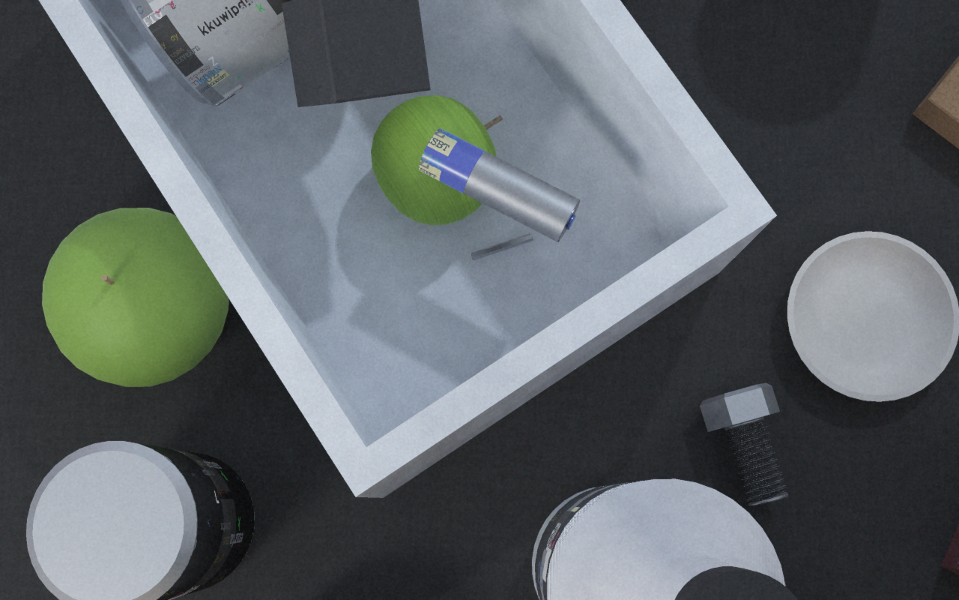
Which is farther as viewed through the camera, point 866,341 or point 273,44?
point 866,341

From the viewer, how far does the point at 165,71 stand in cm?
60.8

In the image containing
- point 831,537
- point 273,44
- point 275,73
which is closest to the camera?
point 273,44

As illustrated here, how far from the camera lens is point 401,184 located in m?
0.543

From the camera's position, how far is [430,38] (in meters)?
0.610

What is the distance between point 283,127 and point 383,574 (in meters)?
0.228

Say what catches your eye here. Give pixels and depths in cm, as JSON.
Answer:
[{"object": "can", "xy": [137, 523], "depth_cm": 45.2}, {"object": "bowl", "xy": [873, 316], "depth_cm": 58.3}]

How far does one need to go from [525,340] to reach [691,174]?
133 millimetres

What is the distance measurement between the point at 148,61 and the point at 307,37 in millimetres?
158

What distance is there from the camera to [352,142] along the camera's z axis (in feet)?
1.970

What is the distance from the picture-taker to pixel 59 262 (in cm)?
52.5

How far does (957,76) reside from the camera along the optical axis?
58.3cm

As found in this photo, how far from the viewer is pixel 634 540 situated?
356 millimetres

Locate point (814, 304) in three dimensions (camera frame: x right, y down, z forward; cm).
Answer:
(16.5, 0.2, 58.3)

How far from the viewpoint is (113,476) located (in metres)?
0.455

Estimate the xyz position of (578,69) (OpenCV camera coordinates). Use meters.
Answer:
(0.046, -0.107, 0.551)

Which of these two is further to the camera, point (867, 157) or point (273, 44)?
point (867, 157)

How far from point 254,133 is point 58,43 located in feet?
0.378
